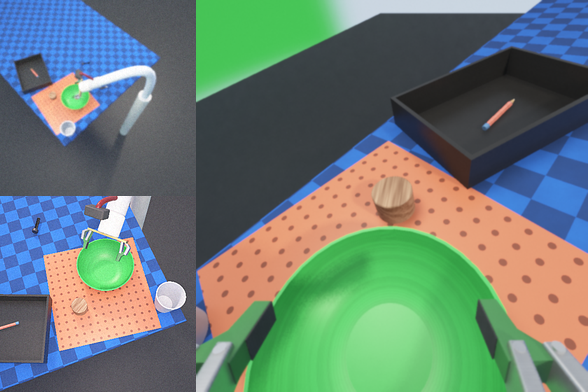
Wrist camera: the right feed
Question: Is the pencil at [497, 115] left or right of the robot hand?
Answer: right

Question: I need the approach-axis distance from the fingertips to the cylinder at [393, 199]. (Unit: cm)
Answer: The cylinder at [393, 199]: 15.9 centimeters.

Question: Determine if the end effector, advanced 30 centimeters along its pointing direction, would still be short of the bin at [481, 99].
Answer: yes

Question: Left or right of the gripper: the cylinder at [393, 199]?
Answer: right

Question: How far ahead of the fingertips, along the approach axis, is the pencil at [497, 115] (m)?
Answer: 0.309 meters along the approach axis.

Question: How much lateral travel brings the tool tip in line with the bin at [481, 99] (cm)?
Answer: Best guess: 17.9 centimeters right.

